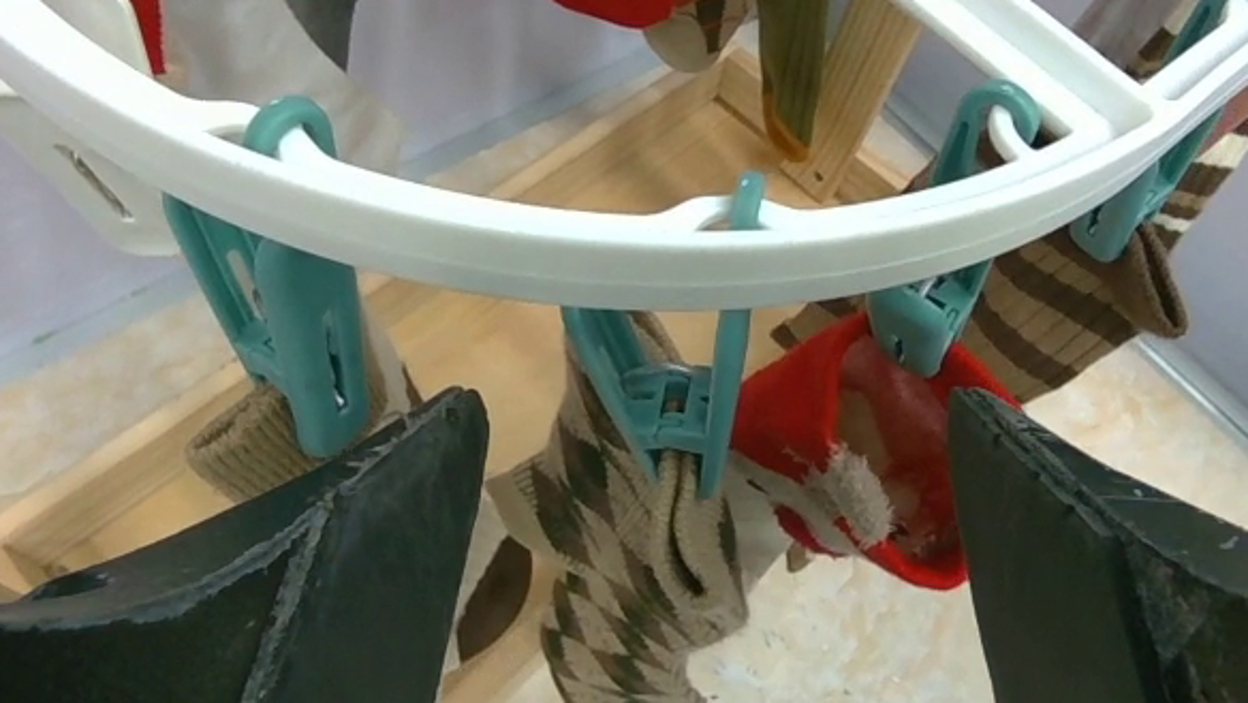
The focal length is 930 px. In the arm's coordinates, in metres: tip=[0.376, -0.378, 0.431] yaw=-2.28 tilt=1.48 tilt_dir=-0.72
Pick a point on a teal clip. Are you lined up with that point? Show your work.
Teal clip: at (281, 291)
Where the gripper would land if lowered vertically: (714, 412)
Error right in the picture ~ -0.065 m
Error up in the picture ~ 0.006 m
Picture right, in the arm's axes = (cos(yaw), sin(yaw)) = (cos(-2.28), sin(-2.28)) = (-0.651, -0.759)
Picture up, in the arm's axes = (-sin(yaw), cos(yaw)) = (0.759, -0.651)
Move = error right * picture right + error up * picture up = -0.065 * (-0.651, -0.759) + 0.006 * (0.759, -0.651) = (0.047, 0.045) m
Goal = tip + move = (0.376, -0.378) + (0.047, 0.045) = (0.423, -0.333) m
Length of the move = sqrt(0.047**2 + 0.045**2) = 0.065 m
Lined up (within 0.02 m)? 0.065 >= 0.02, so no
